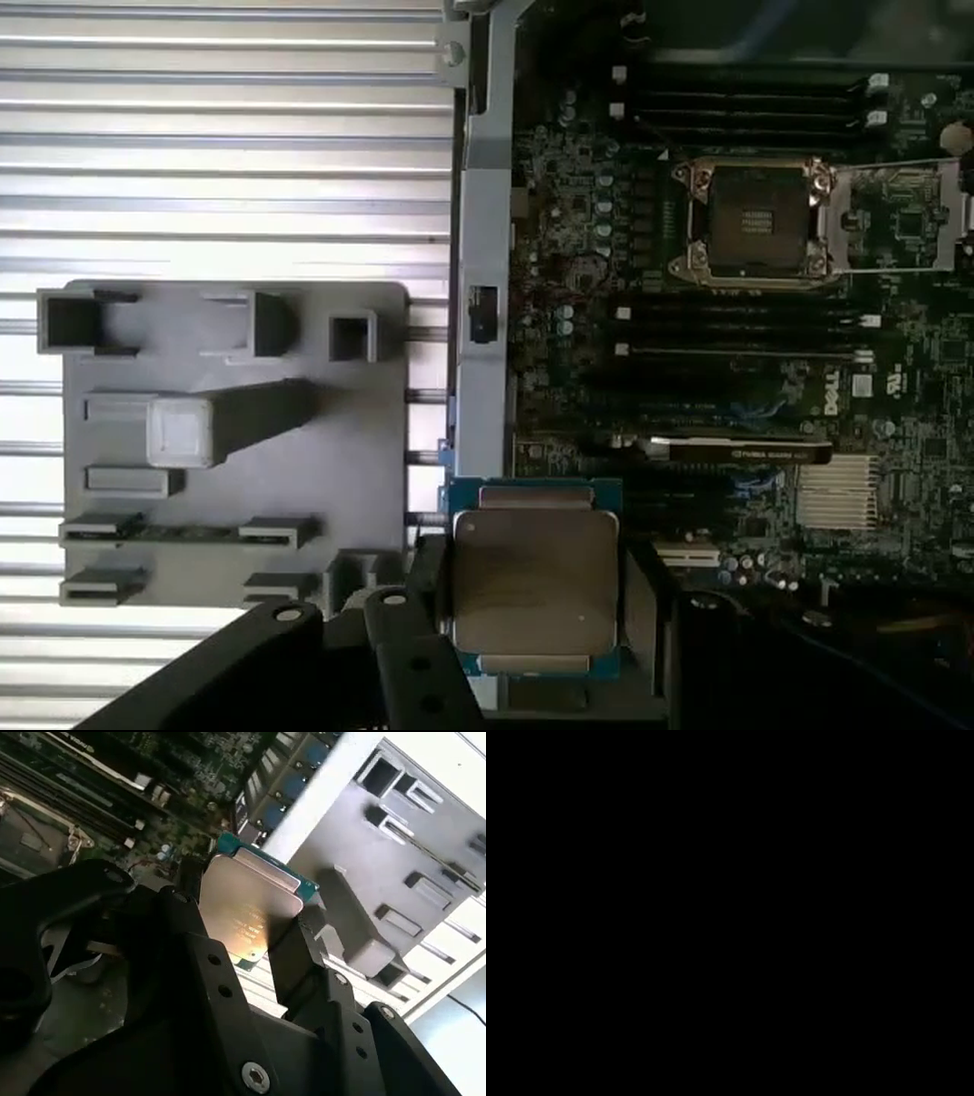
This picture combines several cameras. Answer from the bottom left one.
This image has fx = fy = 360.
the surface at 283,753 depth (from camera) ... 23.5 centimetres
camera-nearest of the surface at 265,858 and the surface at 295,1044 ... The surface at 295,1044
the cpu at 246,914/the surface at 369,1013 closer to camera ... The surface at 369,1013
farther item, the surface at 410,1036 vs the surface at 243,821 ... The surface at 243,821
camera range to the surface at 464,968 ... 47.5 centimetres
